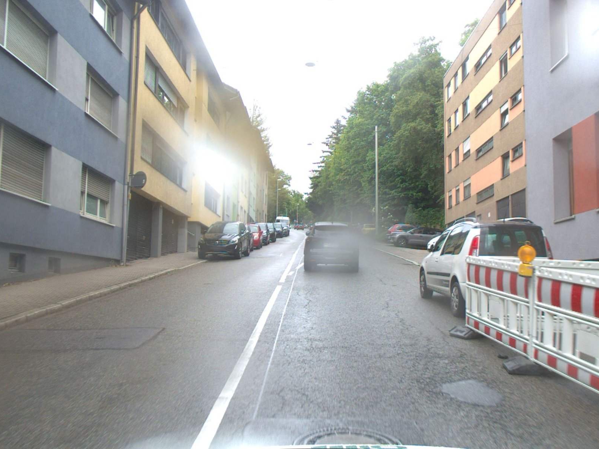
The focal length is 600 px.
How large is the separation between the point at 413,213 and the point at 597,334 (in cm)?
5054

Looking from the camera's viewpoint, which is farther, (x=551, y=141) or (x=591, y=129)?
(x=551, y=141)

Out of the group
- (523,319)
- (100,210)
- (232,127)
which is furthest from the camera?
(232,127)

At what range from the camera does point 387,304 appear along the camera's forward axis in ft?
38.1

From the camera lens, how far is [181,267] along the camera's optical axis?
22.1m

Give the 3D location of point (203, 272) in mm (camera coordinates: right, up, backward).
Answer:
(-3060, -1475, -19446)

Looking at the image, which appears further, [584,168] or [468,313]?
[584,168]

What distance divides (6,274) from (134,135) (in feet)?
30.8

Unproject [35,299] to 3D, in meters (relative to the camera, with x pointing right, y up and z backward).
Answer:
(-4.96, -1.34, -11.61)

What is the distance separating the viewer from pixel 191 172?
31826 mm

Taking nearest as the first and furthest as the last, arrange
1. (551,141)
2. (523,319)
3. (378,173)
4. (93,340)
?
(523,319) → (93,340) → (551,141) → (378,173)

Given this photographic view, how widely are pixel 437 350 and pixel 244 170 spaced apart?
166ft

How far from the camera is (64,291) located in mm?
13000

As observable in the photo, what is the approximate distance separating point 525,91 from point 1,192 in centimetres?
1238

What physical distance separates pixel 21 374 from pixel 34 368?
27cm

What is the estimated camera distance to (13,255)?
13788mm

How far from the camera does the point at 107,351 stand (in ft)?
24.7

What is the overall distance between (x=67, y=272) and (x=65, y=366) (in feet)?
34.1

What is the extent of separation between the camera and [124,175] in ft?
69.5

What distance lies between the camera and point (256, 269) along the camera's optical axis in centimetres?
2032

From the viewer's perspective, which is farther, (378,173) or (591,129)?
(378,173)

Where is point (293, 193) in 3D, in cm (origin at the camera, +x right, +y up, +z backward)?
(-18, 94, -1908)

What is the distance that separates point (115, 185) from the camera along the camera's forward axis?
20325 millimetres
